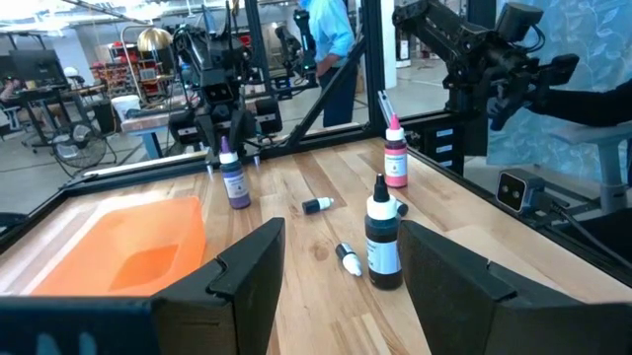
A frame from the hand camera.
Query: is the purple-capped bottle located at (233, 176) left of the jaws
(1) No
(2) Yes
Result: 2
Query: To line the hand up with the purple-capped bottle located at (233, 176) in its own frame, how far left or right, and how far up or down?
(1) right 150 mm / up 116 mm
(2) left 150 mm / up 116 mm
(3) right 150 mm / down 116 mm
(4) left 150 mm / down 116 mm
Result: 4
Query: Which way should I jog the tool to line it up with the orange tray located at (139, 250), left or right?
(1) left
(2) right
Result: 1
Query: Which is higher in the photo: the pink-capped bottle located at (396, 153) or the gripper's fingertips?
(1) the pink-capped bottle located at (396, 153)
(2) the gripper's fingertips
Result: 1
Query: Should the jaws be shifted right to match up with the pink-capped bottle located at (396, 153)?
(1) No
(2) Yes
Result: 2
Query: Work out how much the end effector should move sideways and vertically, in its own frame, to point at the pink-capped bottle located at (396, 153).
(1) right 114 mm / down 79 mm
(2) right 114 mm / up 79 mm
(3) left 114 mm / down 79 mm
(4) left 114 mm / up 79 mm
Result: 1
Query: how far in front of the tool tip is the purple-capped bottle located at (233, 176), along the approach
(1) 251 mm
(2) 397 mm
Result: 2
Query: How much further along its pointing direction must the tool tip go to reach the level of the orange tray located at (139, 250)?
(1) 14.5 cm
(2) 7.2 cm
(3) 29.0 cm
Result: 3
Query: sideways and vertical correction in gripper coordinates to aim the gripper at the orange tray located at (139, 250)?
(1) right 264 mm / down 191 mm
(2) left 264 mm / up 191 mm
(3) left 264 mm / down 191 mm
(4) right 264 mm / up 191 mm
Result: 3
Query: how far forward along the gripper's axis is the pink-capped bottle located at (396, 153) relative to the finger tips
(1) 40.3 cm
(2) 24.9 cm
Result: 1
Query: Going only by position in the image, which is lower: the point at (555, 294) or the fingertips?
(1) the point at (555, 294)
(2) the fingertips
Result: 1
